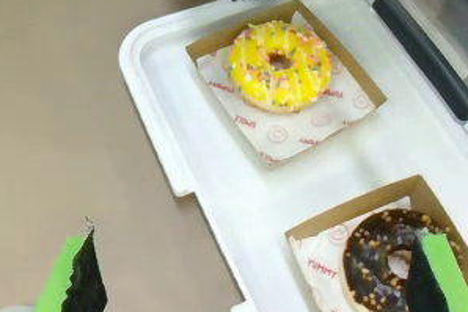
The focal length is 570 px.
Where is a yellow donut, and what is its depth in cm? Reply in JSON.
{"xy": [278, 61], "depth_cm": 51.2}
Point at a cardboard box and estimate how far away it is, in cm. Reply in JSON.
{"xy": [415, 187], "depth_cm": 44.4}
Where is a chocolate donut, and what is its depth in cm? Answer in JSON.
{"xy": [387, 234], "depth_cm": 42.1}
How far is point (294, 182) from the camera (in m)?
0.47
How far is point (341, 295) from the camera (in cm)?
41.2
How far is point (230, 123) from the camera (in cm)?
50.0
